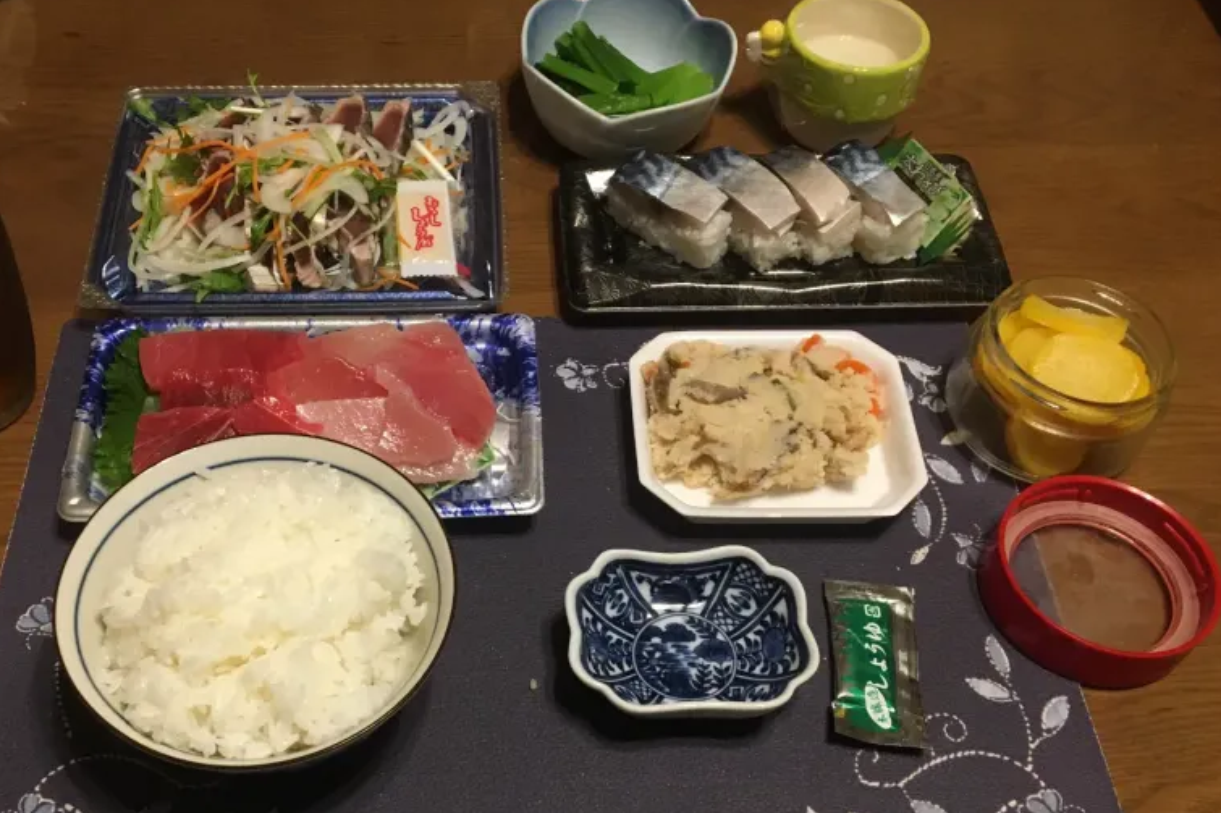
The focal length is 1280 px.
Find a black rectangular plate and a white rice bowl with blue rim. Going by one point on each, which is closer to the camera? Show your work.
Black rectangular plate: at (752, 294), depth ≈ 57.8 cm
White rice bowl with blue rim: at (257, 610), depth ≈ 44.1 cm
Comparison: 44.1 < 57.8
Closer to the camera: white rice bowl with blue rim
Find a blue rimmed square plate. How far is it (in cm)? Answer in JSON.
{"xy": [466, 500], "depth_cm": 51.5}
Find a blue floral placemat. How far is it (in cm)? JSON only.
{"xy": [544, 797], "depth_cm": 45.0}
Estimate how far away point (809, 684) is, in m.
0.474
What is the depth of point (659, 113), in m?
0.612
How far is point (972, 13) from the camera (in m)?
0.740
